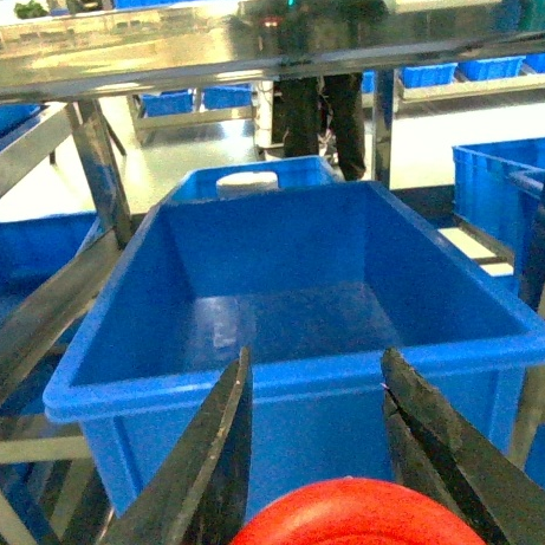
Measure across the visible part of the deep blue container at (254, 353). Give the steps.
Real size ≈ 34.5 cm
Endpoints: (54, 377), (541, 320)
Size in the image = sqrt((541 - 54)^2 + (377 - 320)^2) = 490 px
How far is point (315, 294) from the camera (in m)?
0.772
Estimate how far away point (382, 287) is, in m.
0.696
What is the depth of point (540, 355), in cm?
31.1
